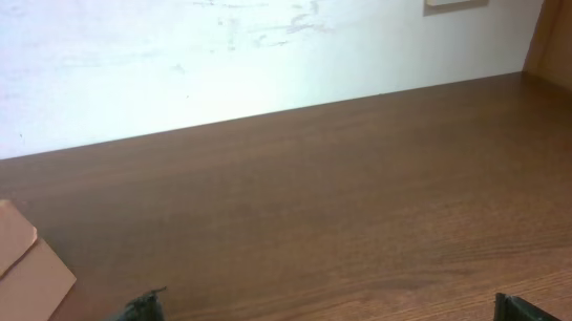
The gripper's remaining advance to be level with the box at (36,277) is 151 millimeters.
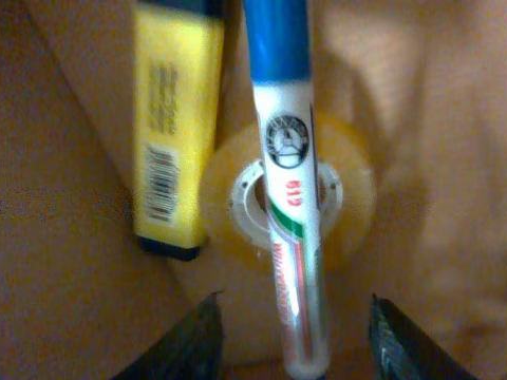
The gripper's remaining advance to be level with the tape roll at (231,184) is 27 millimeters.
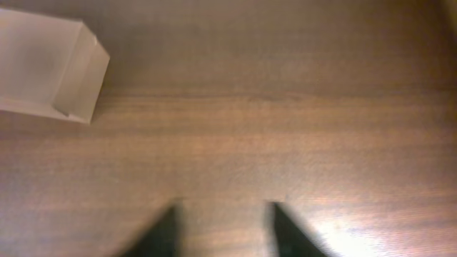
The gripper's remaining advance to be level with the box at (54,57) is 257 millimeters.
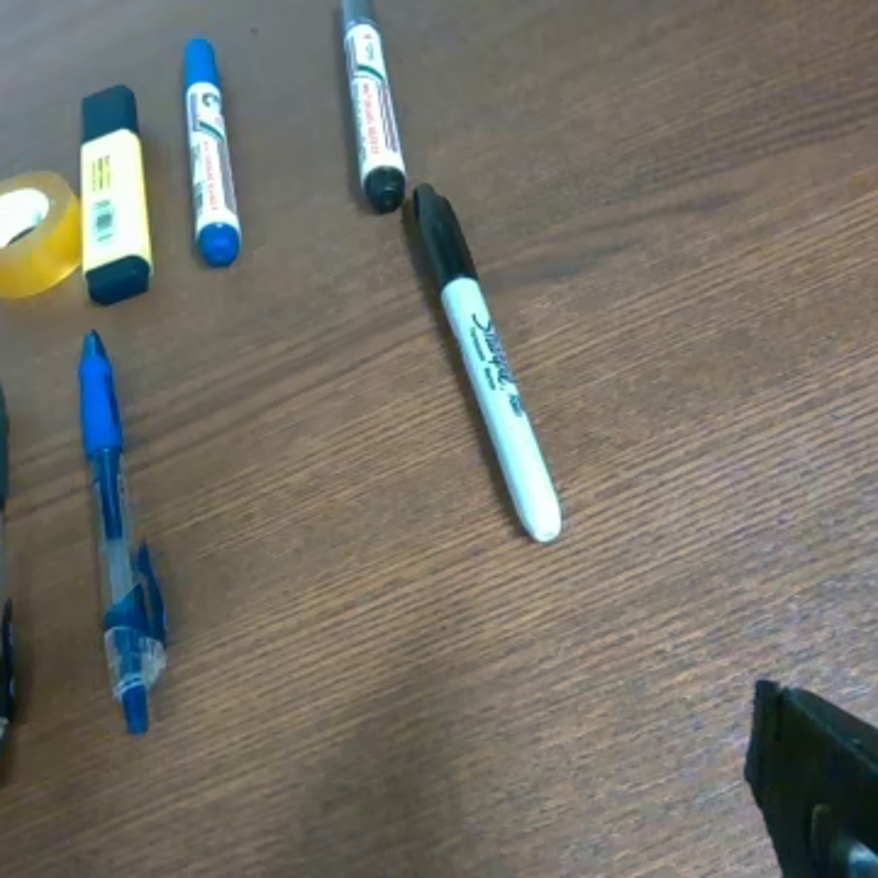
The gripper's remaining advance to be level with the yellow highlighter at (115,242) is 223 millimeters.
